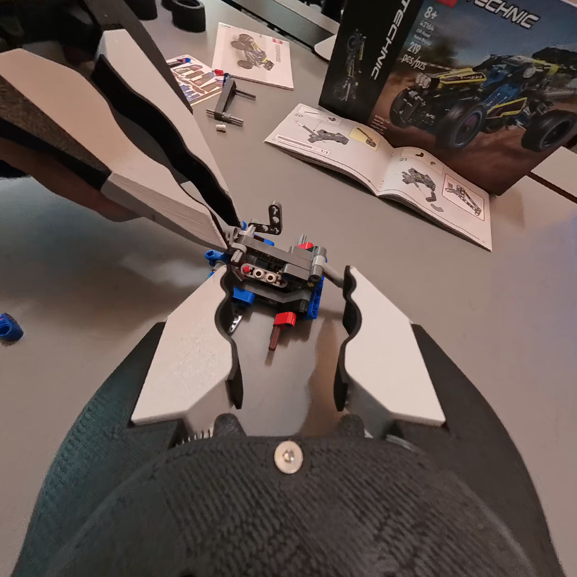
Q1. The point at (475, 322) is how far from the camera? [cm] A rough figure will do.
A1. Roughly 21 cm.

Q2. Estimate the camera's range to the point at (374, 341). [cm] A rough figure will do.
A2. Its depth is about 8 cm.

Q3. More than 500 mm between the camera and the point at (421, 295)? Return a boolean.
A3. False

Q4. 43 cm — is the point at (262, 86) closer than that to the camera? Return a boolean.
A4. True

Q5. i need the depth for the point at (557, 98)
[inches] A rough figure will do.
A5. Roughly 9 in.

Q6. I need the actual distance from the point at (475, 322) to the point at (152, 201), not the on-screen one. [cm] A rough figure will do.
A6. I'd say 25 cm.

